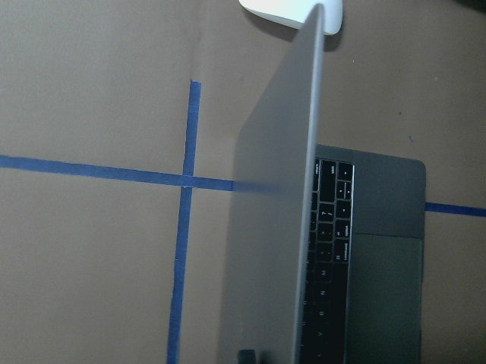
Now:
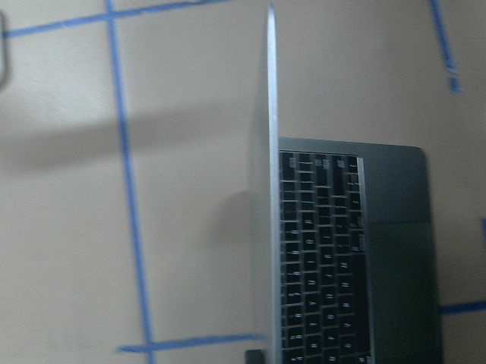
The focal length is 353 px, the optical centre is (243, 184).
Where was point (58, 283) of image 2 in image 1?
out of view
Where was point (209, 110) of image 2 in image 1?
out of view
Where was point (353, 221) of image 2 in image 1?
moved
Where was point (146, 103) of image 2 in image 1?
out of view
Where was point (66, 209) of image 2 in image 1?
out of view
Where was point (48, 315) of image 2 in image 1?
out of view
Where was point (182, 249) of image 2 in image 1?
out of view
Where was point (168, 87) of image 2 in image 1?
out of view
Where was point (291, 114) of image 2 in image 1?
out of view
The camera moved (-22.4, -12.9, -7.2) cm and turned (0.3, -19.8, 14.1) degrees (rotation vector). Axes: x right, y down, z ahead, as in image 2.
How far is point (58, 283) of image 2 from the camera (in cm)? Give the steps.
In image 1: out of view, so can't triangulate
Estimated depth ≈ 41.3 cm
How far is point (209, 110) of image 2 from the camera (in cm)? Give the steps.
In image 1: out of view, so can't triangulate
Estimated depth ≈ 42.3 cm
